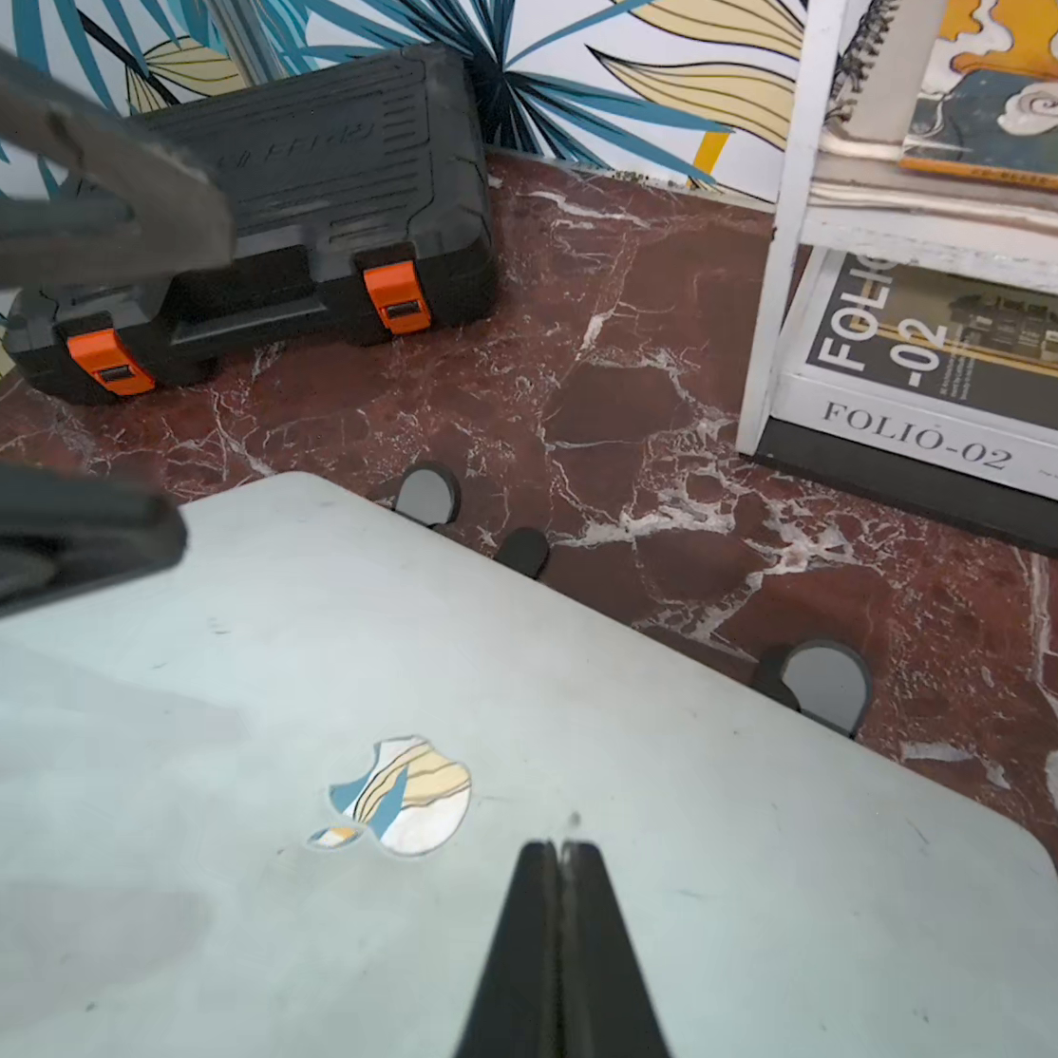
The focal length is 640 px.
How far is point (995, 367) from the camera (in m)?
0.366
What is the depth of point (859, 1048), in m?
0.136
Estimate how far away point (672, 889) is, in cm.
16.1
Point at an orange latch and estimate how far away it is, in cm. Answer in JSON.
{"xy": [396, 294], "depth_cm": 46.8}
